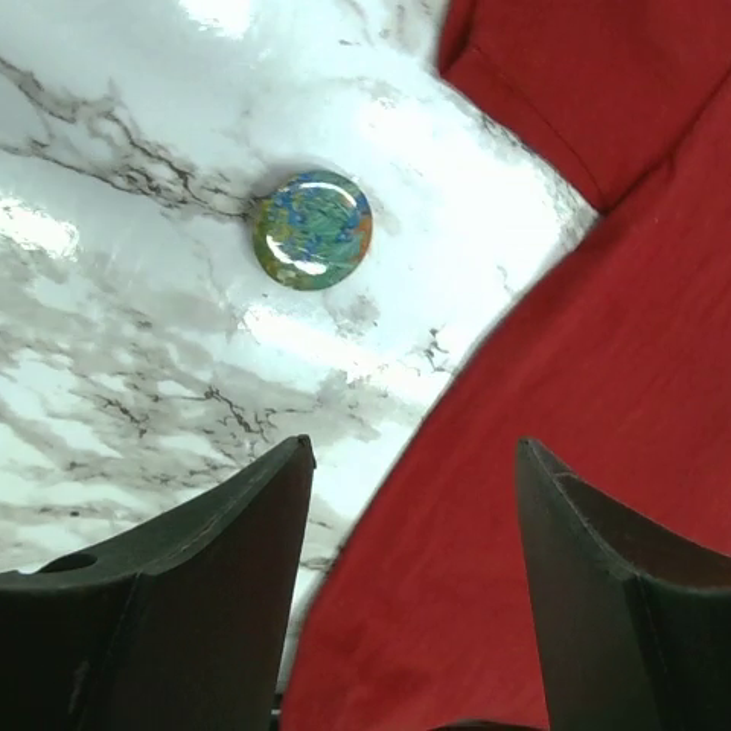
Which way, and how far, should the hand shift sideways to be centered on the tiny round blue-green brooch?
[a] 36 millimetres to the left
[b] 36 millimetres to the right
a

In the direction the gripper is pointing, how far off is the tiny round blue-green brooch?
[a] 136 millimetres
[b] 87 millimetres
b

Does the fabric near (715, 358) appear on the right-hand side relative to the gripper?
[a] Yes
[b] No
a

Would the gripper still be short of the fabric after advancing 100 millimetres in the direction it points?
[a] Yes
[b] No
a

